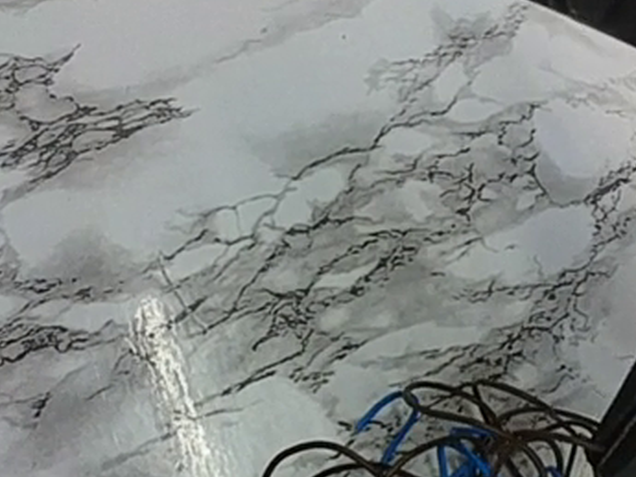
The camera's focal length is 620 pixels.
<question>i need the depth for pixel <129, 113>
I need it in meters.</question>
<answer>around 0.217 meters</answer>
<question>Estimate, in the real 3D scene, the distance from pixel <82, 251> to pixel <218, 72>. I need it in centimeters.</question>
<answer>around 8.9 centimeters</answer>
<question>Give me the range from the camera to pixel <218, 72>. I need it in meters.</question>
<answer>around 0.234 meters</answer>
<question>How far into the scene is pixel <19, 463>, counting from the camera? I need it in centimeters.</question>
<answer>around 15.2 centimeters</answer>
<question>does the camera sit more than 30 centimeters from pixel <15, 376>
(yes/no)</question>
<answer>no</answer>
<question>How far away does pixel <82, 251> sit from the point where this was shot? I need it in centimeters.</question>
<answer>around 18.7 centimeters</answer>
